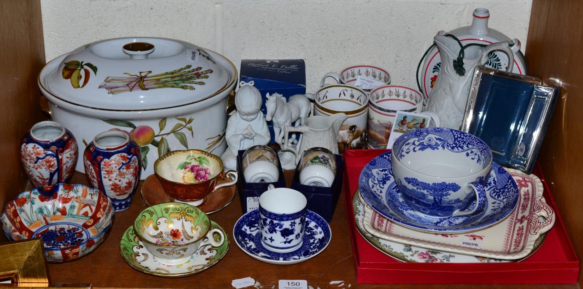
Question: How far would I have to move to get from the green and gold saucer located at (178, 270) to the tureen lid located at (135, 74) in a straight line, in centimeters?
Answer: 32 centimeters

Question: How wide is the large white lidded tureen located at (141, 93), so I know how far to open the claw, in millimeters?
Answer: 282 millimeters

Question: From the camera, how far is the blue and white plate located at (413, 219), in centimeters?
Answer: 120 centimeters

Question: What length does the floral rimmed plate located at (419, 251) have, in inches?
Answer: 9 inches

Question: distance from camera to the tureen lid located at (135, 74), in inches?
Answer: 52 inches

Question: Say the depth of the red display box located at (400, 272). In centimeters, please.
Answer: 116 centimeters

